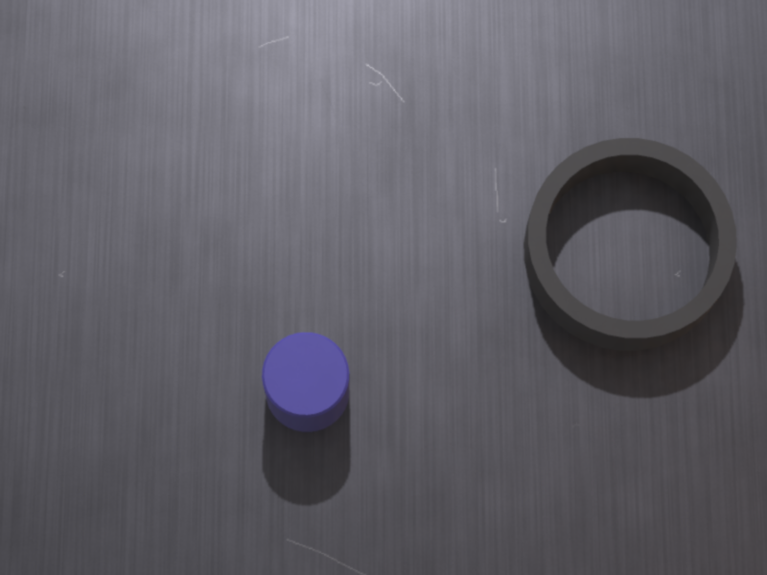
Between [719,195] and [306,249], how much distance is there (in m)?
0.185

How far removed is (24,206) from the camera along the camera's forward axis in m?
0.860

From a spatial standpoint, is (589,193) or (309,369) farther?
(589,193)

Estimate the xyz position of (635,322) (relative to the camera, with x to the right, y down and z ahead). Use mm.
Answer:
(109, 15, 825)

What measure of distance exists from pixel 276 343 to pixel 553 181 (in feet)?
0.469

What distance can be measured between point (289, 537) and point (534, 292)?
15.4 centimetres

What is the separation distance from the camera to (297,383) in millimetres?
806

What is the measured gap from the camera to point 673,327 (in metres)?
0.824

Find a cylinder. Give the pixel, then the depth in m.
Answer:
[306, 381], 0.806 m

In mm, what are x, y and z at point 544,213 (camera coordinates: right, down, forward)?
(71, -33, 837)

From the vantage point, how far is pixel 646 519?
2.713 ft

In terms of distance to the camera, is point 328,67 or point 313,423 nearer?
point 313,423

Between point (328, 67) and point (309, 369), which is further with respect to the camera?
point (328, 67)

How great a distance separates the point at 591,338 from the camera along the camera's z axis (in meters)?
0.839

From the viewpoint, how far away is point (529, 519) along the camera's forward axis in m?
0.826

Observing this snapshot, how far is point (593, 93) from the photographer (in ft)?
2.879

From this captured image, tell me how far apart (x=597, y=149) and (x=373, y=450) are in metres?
0.166

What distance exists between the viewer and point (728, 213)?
83.8 cm
